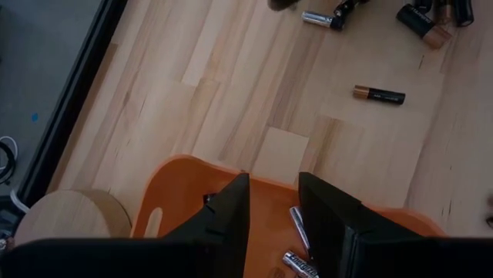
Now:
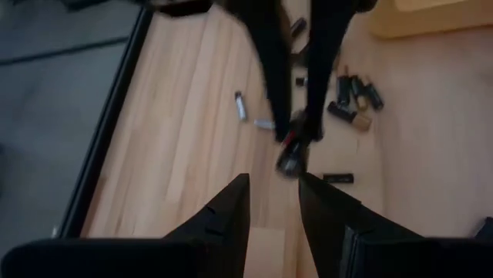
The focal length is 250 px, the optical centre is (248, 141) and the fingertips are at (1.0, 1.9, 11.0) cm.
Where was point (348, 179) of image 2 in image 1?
[397, 99]
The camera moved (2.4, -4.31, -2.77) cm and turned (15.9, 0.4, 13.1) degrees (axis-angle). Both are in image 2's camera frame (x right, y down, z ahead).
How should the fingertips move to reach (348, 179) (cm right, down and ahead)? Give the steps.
In image 1: (397, 99)
Lens distortion: small
Corrected for the turn = (397, 99) rotated by (-15.9, -0.4, -13.1) degrees = (386, 137)
Disparity in y = 137 - 179 = -42 px
Pixels from centre = 137 - 141 = -4 px
Depth = (focal length × move down - pixels from centre × move ahead) / disparity = (250 × (-4.31) - (-4) × (-2.77)) / (-42) = (-1077.5 - 11.08) / (-42) = -1088.58 / (-42) = 25.9 cm
Right of the camera = (x - centre x) × depth / focal length = (348 - 248) × 25.9 / 250 = 10.4 cm
Down from the camera = (y - centre y) × depth / focal length = (179 - 141) × 25.9 / 250 = 3.9 cm
Offset = (right, down, depth) - fingertips = (10.4, 3.9, 25.9) - (1.0, 1.9, 11.0) = (9.4, 2.0, 14.9) cm
Between the fingers? no
